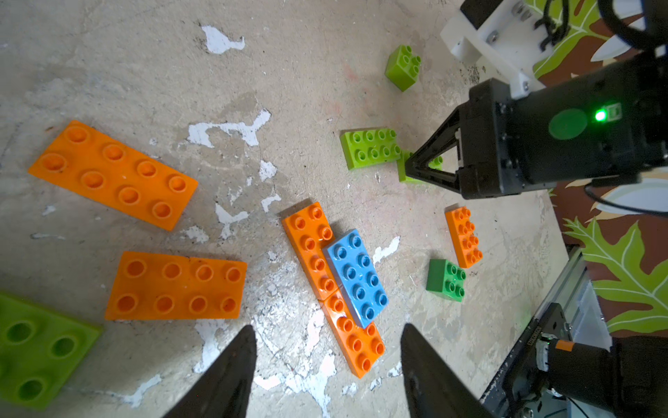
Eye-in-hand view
How far apart are the fingertips and the blue brick at (355, 279)? Reply in plain English. Answer: My estimate: 8.8 cm.
